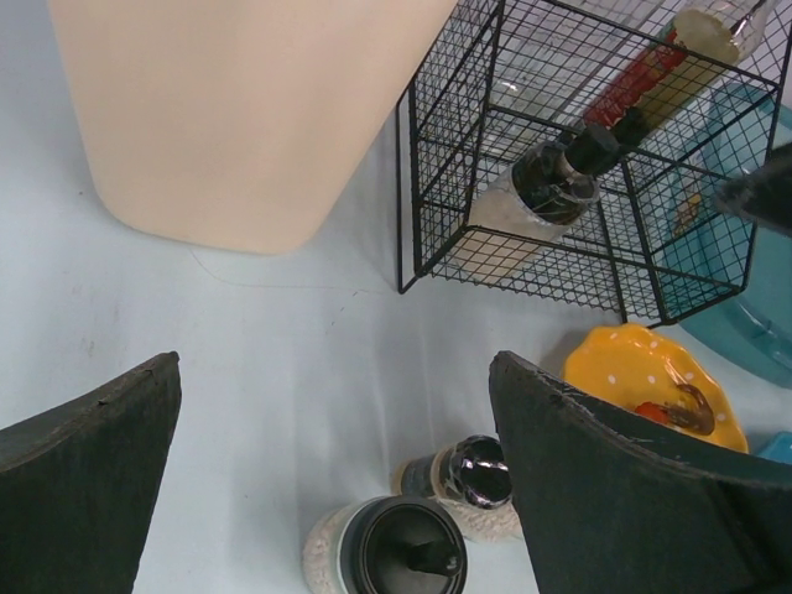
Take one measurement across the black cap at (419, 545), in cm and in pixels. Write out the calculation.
Physical span ~ 6.3 cm
Opposite edges: (343, 545), (464, 545)
Apparent span = 464 - 343 = 121 px
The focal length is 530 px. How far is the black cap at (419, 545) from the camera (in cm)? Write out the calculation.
Distance from the camera = focal length * physical span / apparent span = 530 * 6.3 / 121 = 27.6 cm
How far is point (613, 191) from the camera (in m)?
0.57
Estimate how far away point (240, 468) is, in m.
0.36
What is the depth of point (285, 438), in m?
0.38
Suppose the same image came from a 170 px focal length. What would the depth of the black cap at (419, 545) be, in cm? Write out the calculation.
Distance from the camera = focal length * physical span / apparent span = 170 * 6.3 / 121 = 8.9 cm
